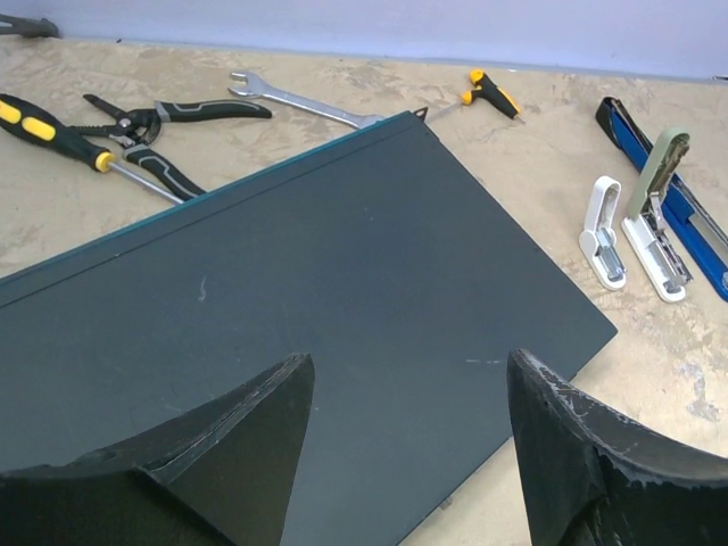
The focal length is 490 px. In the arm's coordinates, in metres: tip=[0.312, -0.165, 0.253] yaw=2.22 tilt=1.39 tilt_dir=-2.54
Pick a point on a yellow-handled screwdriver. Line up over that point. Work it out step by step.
Yellow-handled screwdriver: at (25, 120)
Going straight down, the gripper lands at: (344, 474)
Offset right in the picture ≈ -0.281 m
Offset up in the picture ≈ 0.257 m
Picture right, in the arm's axes = (cos(yaw), sin(yaw)) = (cos(2.22), sin(2.22)) = (-0.605, 0.797)
Picture up, in the arm's axes = (-sin(yaw), cos(yaw)) = (-0.797, -0.605)
Move = offset right * picture right + offset up * picture up = -0.281 * (-0.605, 0.797) + 0.257 * (-0.797, -0.605) = (-0.035, -0.379) m
Goal = tip + move = (0.312, -0.165) + (-0.035, -0.379) = (0.277, -0.544) m
Distance to move = sqrt((-0.035)^2 + (-0.379)^2) = 0.381 m
Lined up before the move (within 0.02 m)? 0.381 >= 0.02, so no
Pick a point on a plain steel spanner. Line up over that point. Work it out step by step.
Plain steel spanner: at (256, 88)
Going straight down, the gripper lands at: (344, 474)
Offset right in the picture ≈ -0.124 m
Offset up in the picture ≈ 0.371 m
Picture right, in the arm's axes = (cos(yaw), sin(yaw)) = (cos(2.22), sin(2.22)) = (-0.605, 0.797)
Picture up, in the arm's axes = (-sin(yaw), cos(yaw)) = (-0.797, -0.605)
Move = offset right * picture right + offset up * picture up = -0.124 * (-0.605, 0.797) + 0.371 * (-0.797, -0.605) = (-0.221, -0.323) m
Goal = tip + move = (0.312, -0.165) + (-0.221, -0.323) = (0.091, -0.488) m
Distance to move = sqrt((-0.221)^2 + (-0.323)^2) = 0.391 m
Lined up before the move (within 0.02 m)? 0.391 >= 0.02, so no
